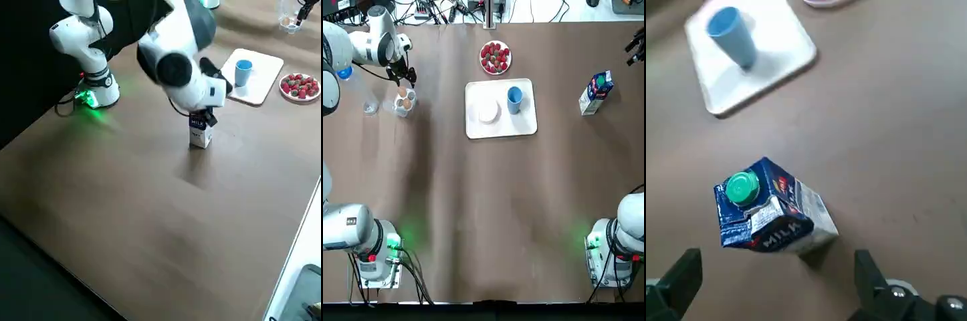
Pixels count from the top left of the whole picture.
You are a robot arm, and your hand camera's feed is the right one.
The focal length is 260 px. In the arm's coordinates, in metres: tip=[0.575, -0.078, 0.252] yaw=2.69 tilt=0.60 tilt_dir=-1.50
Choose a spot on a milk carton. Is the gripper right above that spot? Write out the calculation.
Milk carton: pixel (769, 211)
Where the gripper would land: (846, 261)
Gap right in the image ≈ -0.033 m
Gap up in the image ≈ 0.038 m
Image right, in the arm's axes = (cos(yaw), sin(yaw)) = (cos(2.69), sin(2.69)) = (-0.900, 0.436)
Image up, in the arm's axes = (-sin(yaw), cos(yaw)) = (-0.436, -0.900)
Move = gap right × image right + gap up × image up = -0.033 × (-0.900, 0.436) + 0.038 × (-0.436, -0.900) = (0.013, -0.049) m
Goal = tip + move = (0.575, -0.078) + (0.013, -0.049) = (0.588, -0.127) m
Length of the move = √(0.013² + (-0.049)²) = 0.051 m
Lined up (within 0.02 m)? 0.051 ≥ 0.02, so no
